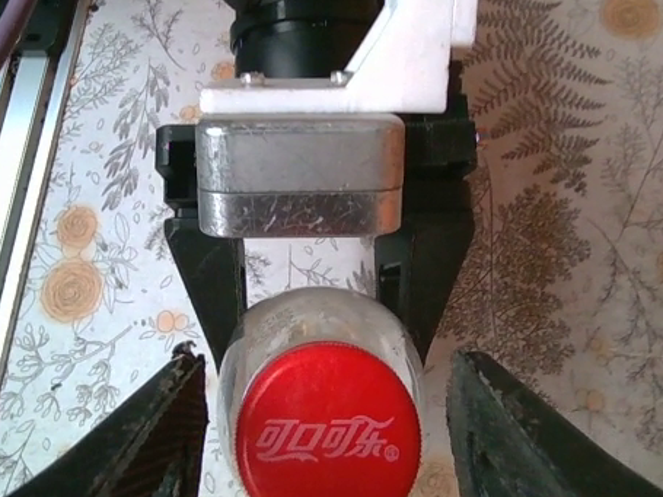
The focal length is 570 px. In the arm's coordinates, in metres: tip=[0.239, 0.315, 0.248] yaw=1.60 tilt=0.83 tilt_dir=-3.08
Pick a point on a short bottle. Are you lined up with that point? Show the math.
Short bottle: pixel (318, 408)
Spot straight below the gripper: (327, 381)
Gap right in the image ≈ -0.001 m
Gap up in the image ≈ -0.004 m
Image right, in the arm's axes = (cos(yaw), sin(yaw)) = (cos(1.60), sin(1.60)) = (-0.029, 1.000)
Image up, in the arm's axes = (-sin(yaw), cos(yaw)) = (-1.000, -0.029)
Move = gap right × image right + gap up × image up = -0.001 × (-0.029, 1.000) + (-0.004) × (-1.000, -0.029) = (0.004, -0.001) m
Target = tip + move = (0.239, 0.315) + (0.004, -0.001) = (0.243, 0.314) m
Distance to move = √(0.004² + (-0.001)²) = 0.004 m
Lined up (within 0.02 m)? 0.004 < 0.02, so yes
